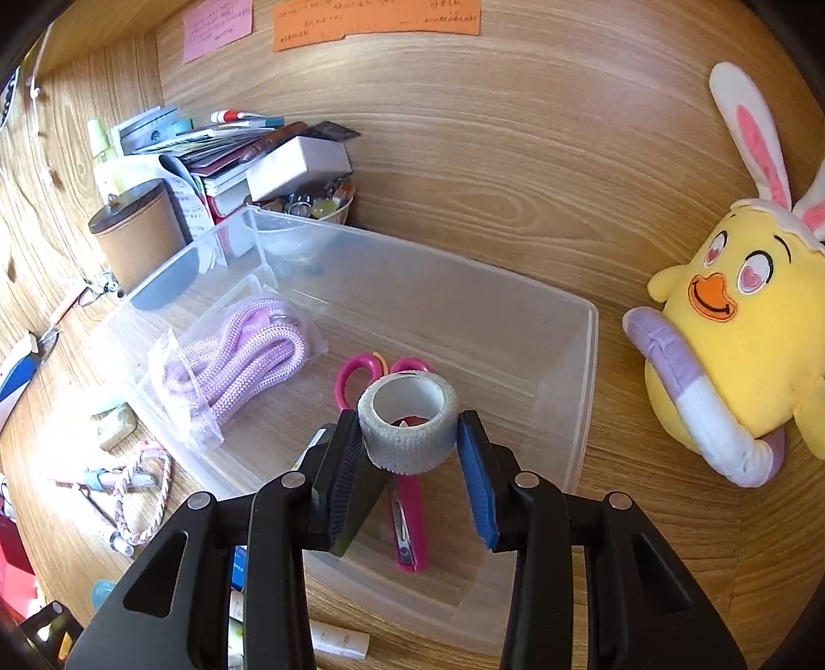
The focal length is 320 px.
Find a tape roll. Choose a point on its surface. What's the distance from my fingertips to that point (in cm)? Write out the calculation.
Where the fingertips would meet: pixel (408, 430), depth ≈ 12.9 cm
Tape roll: pixel (402, 450), depth ≈ 10.8 cm
Ahead = object depth - fingertip depth = 10.8 - 12.9 = -2.1 cm
Right of the fingertips ≈ -0.2 cm
Down from the fingertips ≈ 0.1 cm
Straight-line distance = √(ahead² + right² + down²) = √((-2.1)² + (-0.2)² + 0.1²) = 2.1 cm
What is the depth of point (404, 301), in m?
0.208
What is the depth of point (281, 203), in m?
0.254
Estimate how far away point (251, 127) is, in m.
0.220
